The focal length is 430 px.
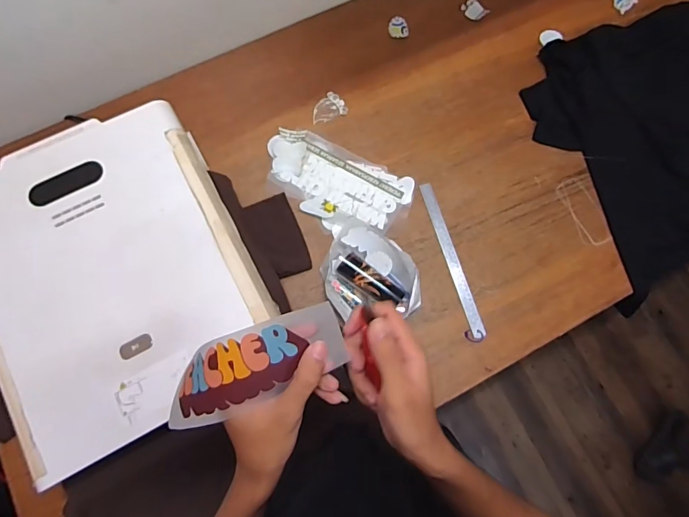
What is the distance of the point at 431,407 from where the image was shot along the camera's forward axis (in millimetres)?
344

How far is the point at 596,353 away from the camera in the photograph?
1.621m

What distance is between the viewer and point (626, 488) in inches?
60.69

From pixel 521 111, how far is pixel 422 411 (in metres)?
0.845

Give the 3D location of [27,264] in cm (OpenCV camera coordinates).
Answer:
(-49.2, 1.0, 66.5)

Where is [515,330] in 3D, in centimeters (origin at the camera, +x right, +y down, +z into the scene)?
(33.4, 13.9, 83.0)

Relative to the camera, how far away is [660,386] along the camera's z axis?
63.94 inches

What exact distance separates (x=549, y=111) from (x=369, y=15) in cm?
48.5

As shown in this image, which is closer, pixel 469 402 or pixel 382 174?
pixel 382 174

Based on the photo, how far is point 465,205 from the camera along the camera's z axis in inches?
35.50

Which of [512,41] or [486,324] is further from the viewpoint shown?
[512,41]

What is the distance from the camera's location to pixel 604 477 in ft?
5.033

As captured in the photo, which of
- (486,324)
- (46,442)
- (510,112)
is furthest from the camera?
(510,112)

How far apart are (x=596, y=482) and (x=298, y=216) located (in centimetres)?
148.2

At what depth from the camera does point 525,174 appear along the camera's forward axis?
3.036 feet

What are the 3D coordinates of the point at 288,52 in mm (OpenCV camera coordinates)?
(-132, -485, 1002)

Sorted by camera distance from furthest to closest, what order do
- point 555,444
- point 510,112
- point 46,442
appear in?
1. point 555,444
2. point 510,112
3. point 46,442

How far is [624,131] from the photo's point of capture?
3.019ft

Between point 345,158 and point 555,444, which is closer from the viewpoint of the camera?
point 345,158

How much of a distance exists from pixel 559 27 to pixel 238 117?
2.650 feet

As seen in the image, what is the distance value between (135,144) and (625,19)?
115.9 cm

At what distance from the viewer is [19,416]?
61.7cm

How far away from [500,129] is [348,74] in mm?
369
